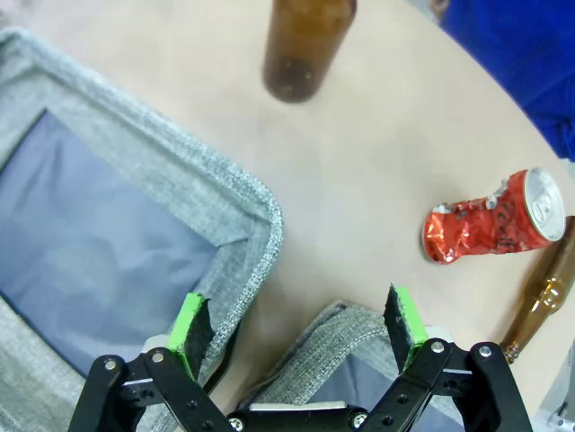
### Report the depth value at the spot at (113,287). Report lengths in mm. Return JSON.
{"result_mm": 235}

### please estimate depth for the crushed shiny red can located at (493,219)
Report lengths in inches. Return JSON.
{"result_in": 8.0}

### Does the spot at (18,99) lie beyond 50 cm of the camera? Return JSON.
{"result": false}

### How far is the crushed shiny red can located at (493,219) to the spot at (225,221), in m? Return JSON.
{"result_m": 0.197}

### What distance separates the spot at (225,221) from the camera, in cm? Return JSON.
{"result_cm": 23.5}

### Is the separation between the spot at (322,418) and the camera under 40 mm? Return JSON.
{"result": false}

